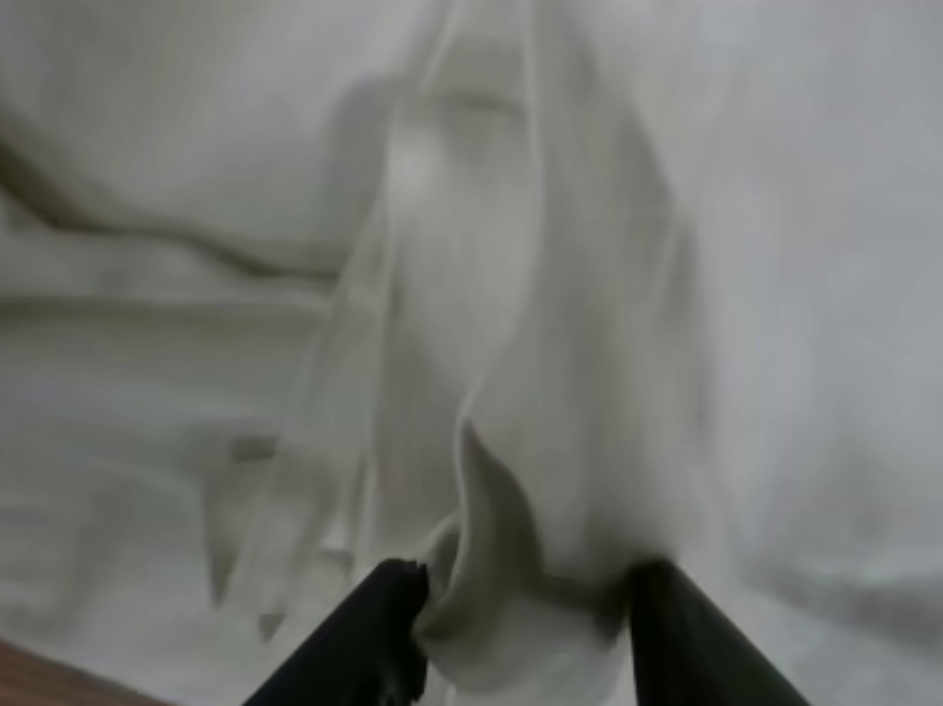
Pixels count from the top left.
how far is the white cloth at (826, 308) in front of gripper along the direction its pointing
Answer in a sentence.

Counting only the direction the gripper points, the white cloth at (826, 308) is ahead of the jaw tips by 2.5 cm.

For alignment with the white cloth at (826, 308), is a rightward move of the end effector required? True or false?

True.

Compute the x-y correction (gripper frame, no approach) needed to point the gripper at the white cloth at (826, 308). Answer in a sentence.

The in-plane displacement from the gripper axis to the white cloth at (826, 308) amounts to 3.9 cm right and 2.6 cm up.

